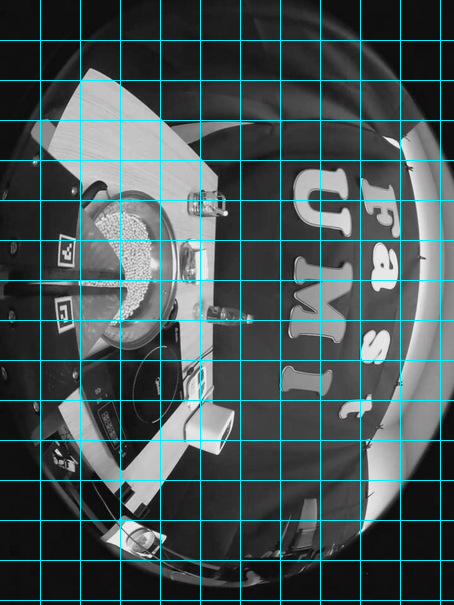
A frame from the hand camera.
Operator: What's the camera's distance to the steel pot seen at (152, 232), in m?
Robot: 0.363 m.
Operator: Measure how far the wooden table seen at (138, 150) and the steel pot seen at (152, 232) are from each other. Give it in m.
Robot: 0.190 m.
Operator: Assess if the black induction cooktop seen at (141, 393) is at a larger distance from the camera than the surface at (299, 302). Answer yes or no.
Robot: No.
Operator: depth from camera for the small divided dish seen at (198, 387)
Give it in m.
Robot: 0.729 m.
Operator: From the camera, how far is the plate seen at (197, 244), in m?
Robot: 0.639 m.
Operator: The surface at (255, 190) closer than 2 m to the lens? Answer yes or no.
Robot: Yes.
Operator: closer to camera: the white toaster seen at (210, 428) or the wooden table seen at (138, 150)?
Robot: The wooden table.
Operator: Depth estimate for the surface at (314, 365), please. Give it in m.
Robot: 0.819 m.
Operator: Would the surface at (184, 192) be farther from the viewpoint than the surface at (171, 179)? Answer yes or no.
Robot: Yes.
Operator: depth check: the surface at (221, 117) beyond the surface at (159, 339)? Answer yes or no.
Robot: Yes.
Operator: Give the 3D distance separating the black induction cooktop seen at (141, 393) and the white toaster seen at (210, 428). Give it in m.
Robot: 0.421 m.
